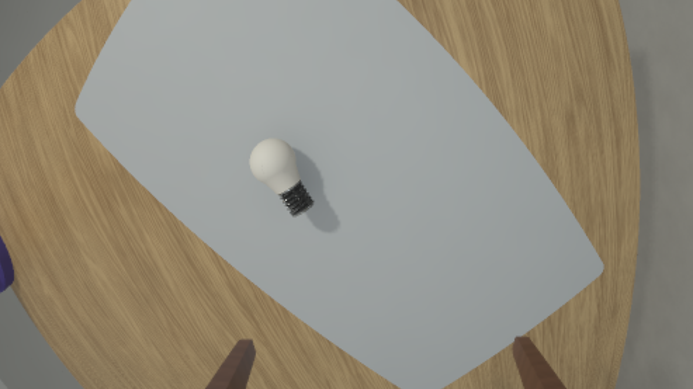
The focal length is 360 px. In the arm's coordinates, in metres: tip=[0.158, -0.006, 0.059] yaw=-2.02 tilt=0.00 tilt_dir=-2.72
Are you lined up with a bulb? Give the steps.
Bulb: pixel (280, 174)
Spot straight below the gripper: (382, 193)
Offset right in the picture ~ -0.057 m
Offset up in the picture ~ 0.020 m
Picture right, in the arm's axes = (cos(yaw), sin(yaw)) = (cos(-2.02), sin(-2.02)) = (-0.434, -0.901)
Picture up, in the arm's axes = (-sin(yaw), cos(yaw)) = (0.901, -0.434)
Move = offset right * picture right + offset up * picture up = -0.057 * (-0.434, -0.901) + 0.020 * (0.901, -0.434) = (0.043, 0.043) m
Target = tip + move = (0.158, -0.006) + (0.043, 0.043) = (0.201, 0.037) m
Length of the move = sqrt(0.043**2 + 0.043**2) = 0.061 m
Lined up (within 0.02 m)? 0.061 >= 0.02, so no
